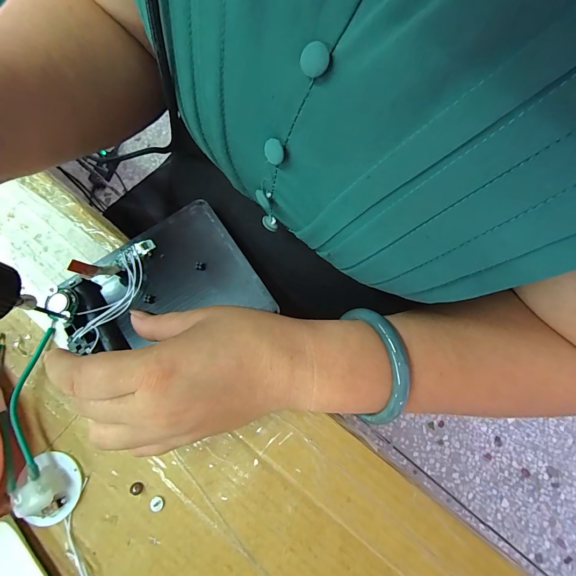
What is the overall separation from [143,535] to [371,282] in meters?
0.21

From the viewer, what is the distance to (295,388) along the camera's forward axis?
185 millimetres

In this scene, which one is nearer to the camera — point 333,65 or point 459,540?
point 333,65

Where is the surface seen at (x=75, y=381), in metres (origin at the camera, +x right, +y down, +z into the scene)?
(-0.103, 0.045, 0.162)

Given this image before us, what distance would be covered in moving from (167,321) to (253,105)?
136 millimetres

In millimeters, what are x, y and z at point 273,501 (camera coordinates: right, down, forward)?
(-9, 136, 214)

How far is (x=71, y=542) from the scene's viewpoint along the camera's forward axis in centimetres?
21.1

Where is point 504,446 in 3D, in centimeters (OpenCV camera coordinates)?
(58.4, 42.6, 90.3)

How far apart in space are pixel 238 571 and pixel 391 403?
5.52 inches

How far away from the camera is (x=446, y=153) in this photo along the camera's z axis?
12.7cm

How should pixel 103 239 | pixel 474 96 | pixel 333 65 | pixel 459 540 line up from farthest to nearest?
pixel 103 239, pixel 459 540, pixel 333 65, pixel 474 96

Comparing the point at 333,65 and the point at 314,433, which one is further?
the point at 314,433

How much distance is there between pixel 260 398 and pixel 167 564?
5.04 inches

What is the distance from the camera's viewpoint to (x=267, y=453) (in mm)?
221

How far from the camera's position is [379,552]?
0.20 metres

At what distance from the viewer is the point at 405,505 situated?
0.691ft

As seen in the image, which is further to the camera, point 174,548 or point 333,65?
point 174,548

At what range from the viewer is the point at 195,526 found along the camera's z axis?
21.1cm

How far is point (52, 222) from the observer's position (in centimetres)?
26.5

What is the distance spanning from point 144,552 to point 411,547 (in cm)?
16.6

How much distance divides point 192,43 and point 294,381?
17.6 cm

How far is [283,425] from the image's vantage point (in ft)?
0.74

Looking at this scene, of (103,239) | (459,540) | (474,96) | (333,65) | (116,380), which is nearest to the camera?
(474,96)
